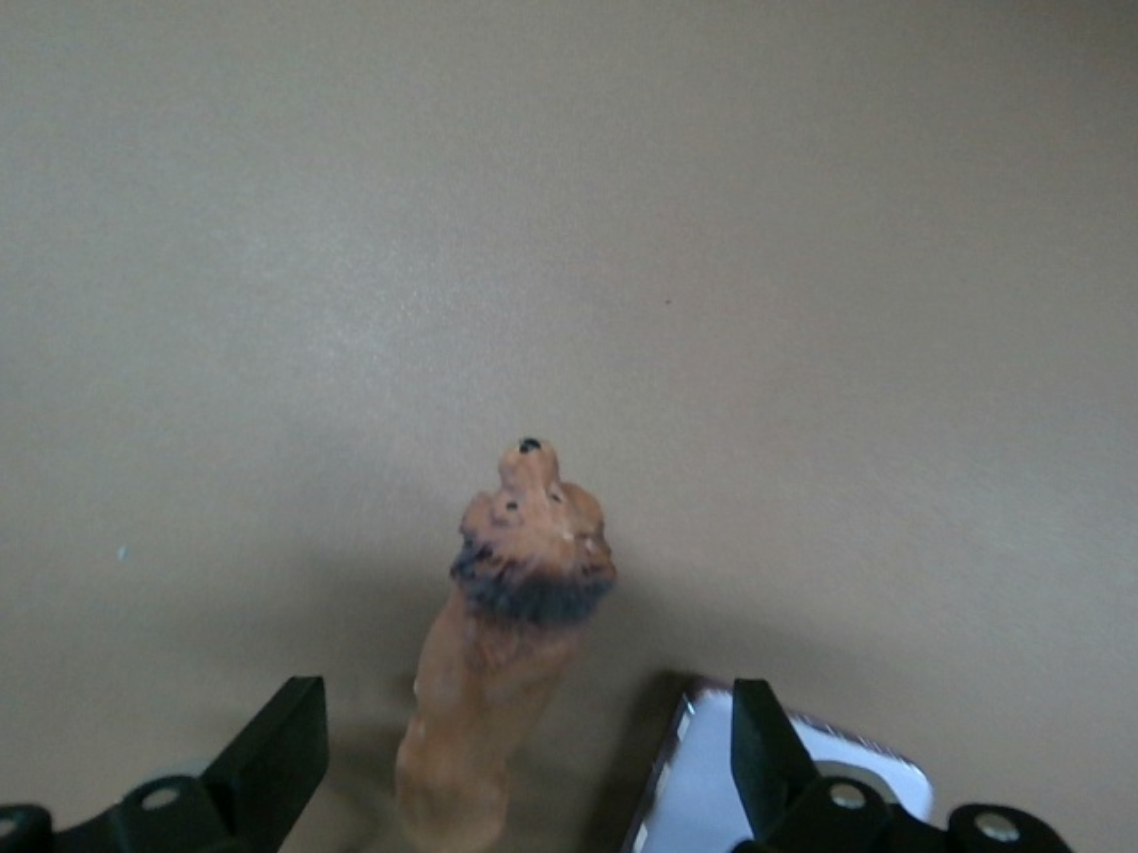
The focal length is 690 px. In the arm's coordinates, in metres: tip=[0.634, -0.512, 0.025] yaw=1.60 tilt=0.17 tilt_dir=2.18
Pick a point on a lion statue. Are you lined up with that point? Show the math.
Lion statue: pixel (507, 622)
Where the gripper would land: (531, 694)
Error right in the image ~ -0.006 m
Error up in the image ~ 0.025 m
Image right, in the arm's axes = (cos(yaw), sin(yaw)) = (cos(1.60), sin(1.60)) = (-0.029, 1.000)
Image up, in the arm's axes = (-sin(yaw), cos(yaw)) = (-1.000, -0.029)
Move = error right * image right + error up * image up = -0.006 * (-0.029, 1.000) + 0.025 * (-1.000, -0.029) = (-0.025, -0.007) m
Goal = tip + move = (0.634, -0.512) + (-0.025, -0.007) = (0.609, -0.519) m
Distance to move = sqrt((-0.025)**2 + (-0.007)**2) = 0.026 m
Lined up (within 0.02 m)? 0.026 >= 0.02, so no
